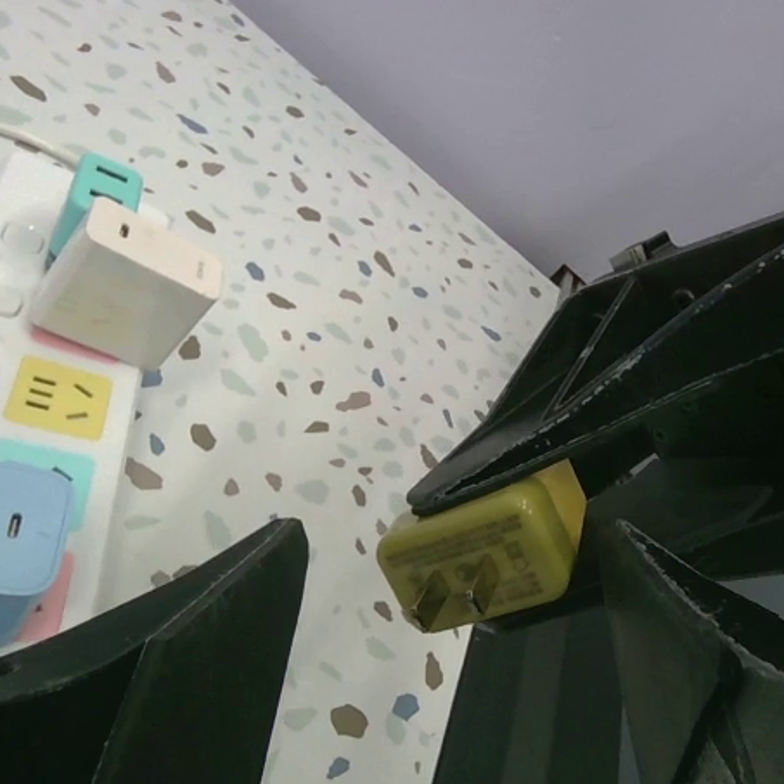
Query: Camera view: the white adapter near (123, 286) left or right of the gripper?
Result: left
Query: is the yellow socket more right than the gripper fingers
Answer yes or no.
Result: no
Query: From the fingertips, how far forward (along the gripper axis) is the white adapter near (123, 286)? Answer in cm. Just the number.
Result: 13.9
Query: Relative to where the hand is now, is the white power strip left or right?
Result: left
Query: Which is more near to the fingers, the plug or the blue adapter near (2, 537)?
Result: plug
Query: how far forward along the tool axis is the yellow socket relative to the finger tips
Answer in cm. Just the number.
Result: 11.0
